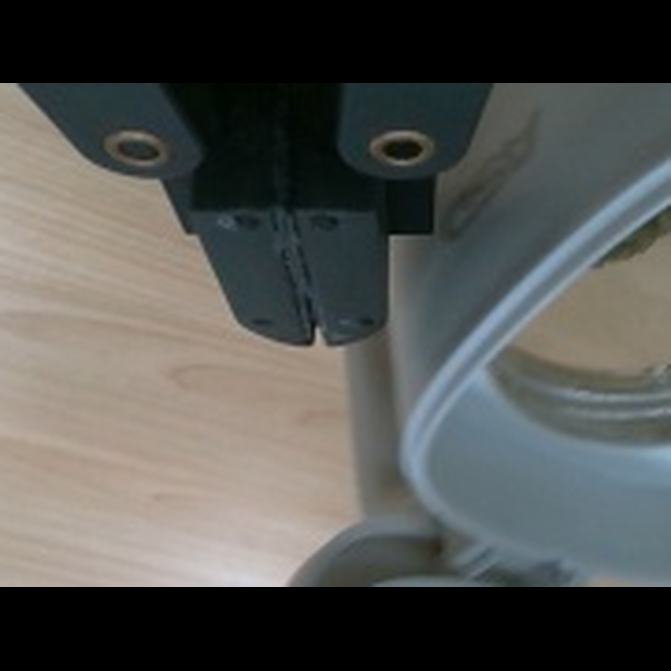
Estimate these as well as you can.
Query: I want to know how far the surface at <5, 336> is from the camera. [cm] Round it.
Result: Roughly 22 cm.
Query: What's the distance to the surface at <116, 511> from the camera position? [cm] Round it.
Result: Close to 29 cm.
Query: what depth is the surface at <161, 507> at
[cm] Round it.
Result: Close to 29 cm.
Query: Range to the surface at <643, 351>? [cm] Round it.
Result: Roughly 24 cm from the viewpoint.
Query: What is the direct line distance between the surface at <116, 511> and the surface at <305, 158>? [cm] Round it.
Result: About 23 cm apart.
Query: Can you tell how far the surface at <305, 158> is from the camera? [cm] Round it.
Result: About 8 cm.
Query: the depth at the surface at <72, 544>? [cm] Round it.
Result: 30 cm from the camera.
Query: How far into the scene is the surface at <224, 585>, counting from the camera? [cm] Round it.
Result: Approximately 33 cm.
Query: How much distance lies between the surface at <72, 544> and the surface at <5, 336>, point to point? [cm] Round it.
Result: 11 cm
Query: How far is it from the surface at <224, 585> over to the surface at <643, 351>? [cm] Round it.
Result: Roughly 19 cm.
